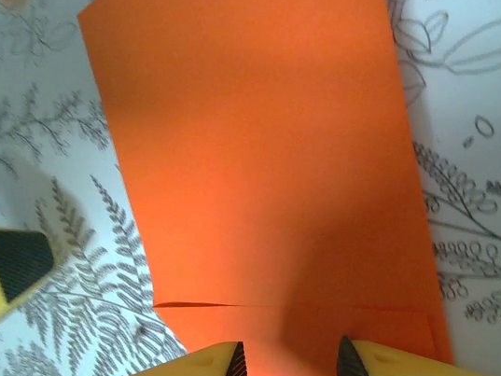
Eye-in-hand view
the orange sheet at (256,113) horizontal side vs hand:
Left
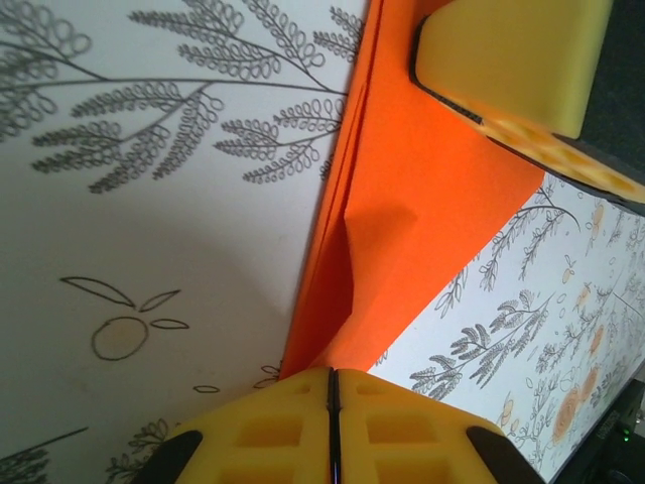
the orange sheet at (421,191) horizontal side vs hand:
Right
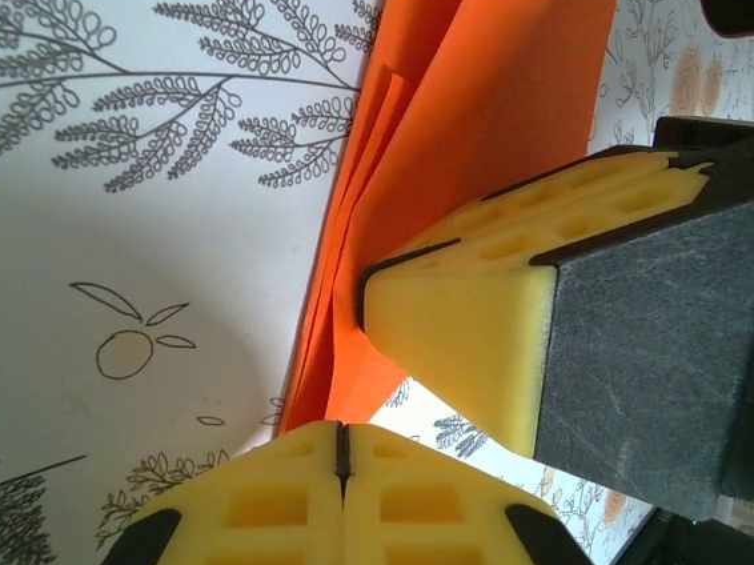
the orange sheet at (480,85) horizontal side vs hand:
Right
